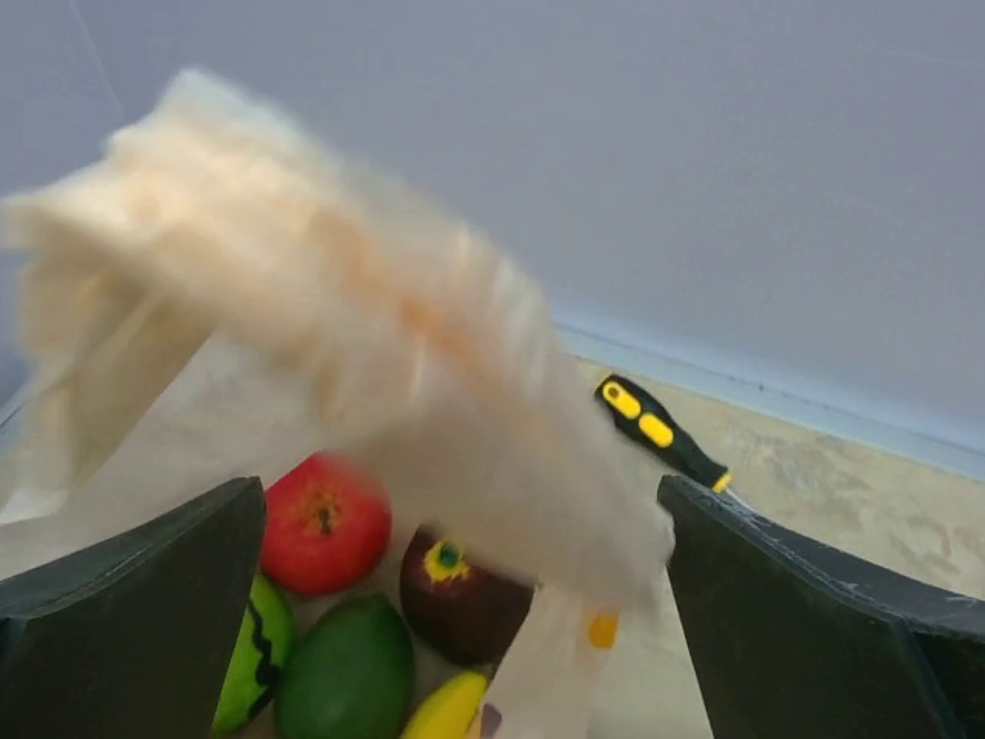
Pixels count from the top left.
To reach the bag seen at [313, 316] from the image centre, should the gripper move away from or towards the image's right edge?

away from

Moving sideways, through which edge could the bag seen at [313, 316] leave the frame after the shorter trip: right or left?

left

